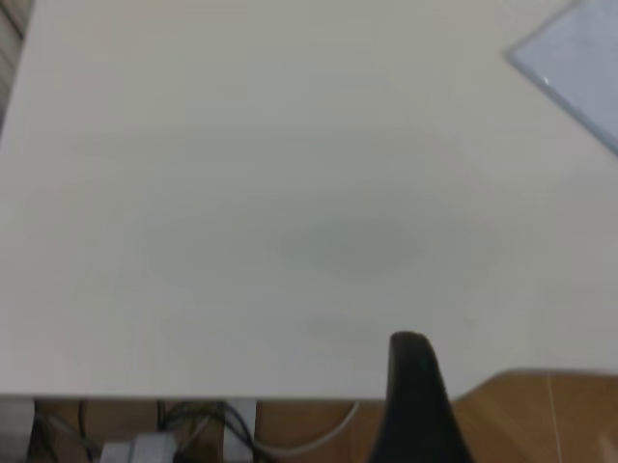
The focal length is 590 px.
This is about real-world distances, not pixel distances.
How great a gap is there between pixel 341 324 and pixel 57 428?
3.070 ft

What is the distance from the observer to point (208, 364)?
456 mm

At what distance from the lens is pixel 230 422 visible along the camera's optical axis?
45.86 inches

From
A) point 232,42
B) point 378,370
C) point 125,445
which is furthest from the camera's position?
point 125,445

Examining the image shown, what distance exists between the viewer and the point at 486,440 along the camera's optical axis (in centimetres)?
114.6

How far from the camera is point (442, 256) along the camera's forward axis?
491mm

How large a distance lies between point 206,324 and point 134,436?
81.8 cm

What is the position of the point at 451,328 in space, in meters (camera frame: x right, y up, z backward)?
(0.107, -0.071, -0.466)

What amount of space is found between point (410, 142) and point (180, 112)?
214 mm

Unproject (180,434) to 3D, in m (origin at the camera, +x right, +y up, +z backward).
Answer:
(-0.265, -0.385, -1.167)

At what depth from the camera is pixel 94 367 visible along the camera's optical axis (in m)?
0.457

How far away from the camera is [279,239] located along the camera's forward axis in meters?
0.498

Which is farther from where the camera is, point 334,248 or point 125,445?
point 125,445

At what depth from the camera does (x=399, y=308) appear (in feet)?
1.552

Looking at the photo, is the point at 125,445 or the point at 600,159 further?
the point at 125,445

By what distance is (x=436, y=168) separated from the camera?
1.722 ft

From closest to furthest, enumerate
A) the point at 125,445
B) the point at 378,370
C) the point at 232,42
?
the point at 378,370 → the point at 232,42 → the point at 125,445

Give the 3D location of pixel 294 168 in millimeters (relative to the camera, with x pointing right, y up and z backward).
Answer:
(-18, 63, -526)

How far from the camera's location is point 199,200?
1.685ft

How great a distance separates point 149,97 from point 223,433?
2.621 ft

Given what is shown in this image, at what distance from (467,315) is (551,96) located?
230 millimetres

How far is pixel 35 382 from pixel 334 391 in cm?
22.6
